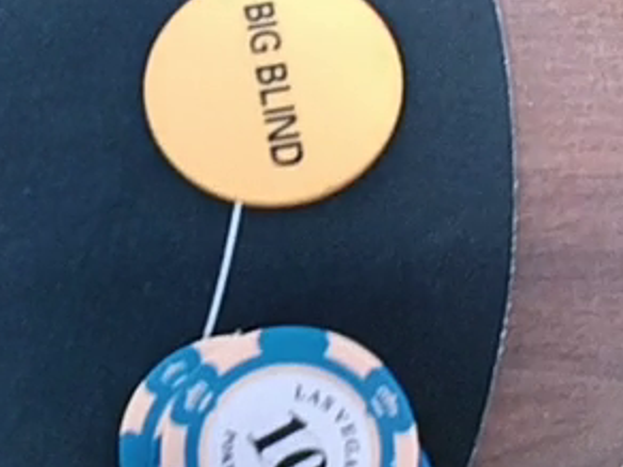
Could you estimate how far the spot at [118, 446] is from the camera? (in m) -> 0.120 meters
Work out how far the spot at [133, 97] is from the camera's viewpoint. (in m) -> 0.136 meters
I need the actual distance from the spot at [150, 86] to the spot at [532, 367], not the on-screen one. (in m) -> 0.088 meters
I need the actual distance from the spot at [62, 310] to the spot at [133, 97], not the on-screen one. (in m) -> 0.043 meters
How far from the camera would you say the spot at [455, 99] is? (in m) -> 0.136 meters
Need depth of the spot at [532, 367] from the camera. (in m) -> 0.126 meters
